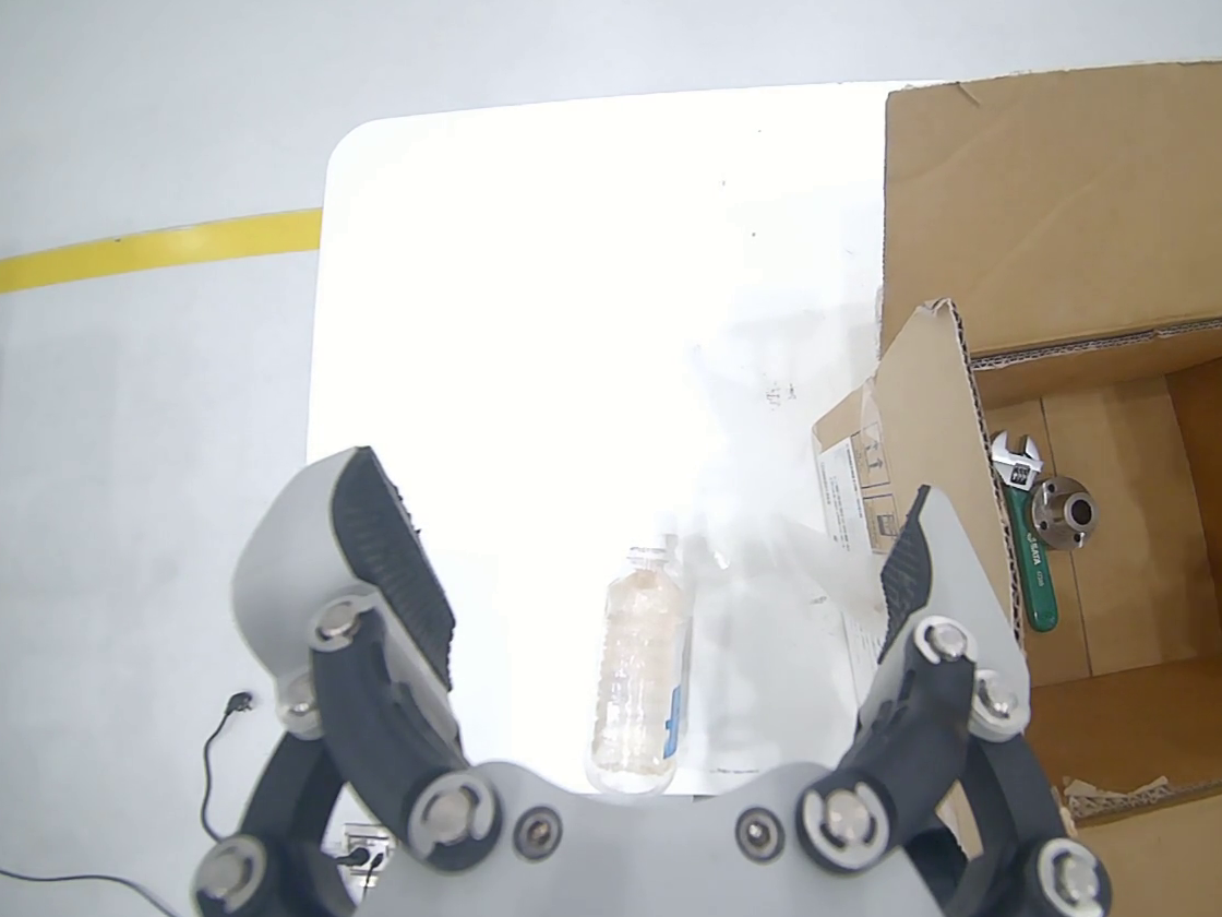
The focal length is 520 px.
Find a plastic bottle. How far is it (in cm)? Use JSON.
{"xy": [632, 759], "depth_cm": 37.1}
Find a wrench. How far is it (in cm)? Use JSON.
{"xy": [1019, 471], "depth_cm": 40.5}
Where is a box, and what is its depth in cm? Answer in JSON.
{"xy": [1150, 246], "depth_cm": 23.6}
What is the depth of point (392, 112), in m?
1.174
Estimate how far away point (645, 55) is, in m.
1.165
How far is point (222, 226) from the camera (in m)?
1.146
